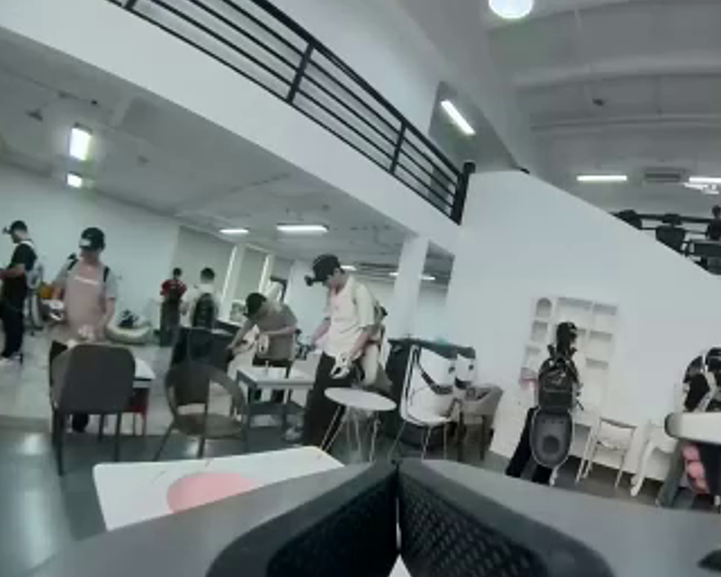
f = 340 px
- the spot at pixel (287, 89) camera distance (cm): 295.1
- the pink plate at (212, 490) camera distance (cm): 72.5
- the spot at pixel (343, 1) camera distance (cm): 315.9
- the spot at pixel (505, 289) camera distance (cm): 412.7
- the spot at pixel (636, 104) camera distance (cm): 464.2
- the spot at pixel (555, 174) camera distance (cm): 765.8
